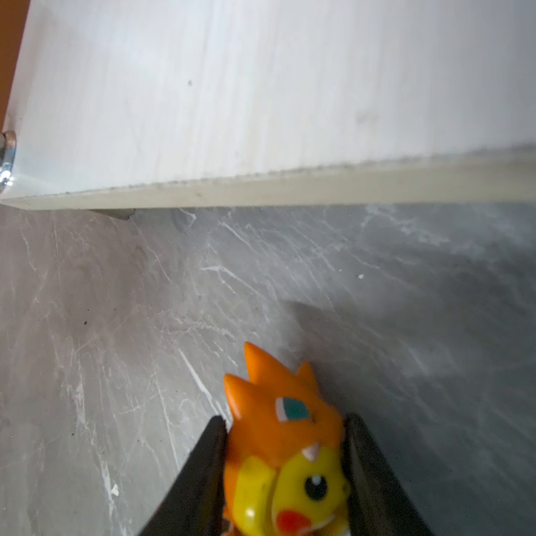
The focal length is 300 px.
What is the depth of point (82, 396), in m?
0.207
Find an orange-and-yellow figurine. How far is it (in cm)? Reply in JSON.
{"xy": [285, 483], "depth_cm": 6.9}
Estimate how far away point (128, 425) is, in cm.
17.3
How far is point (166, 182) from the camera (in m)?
0.070
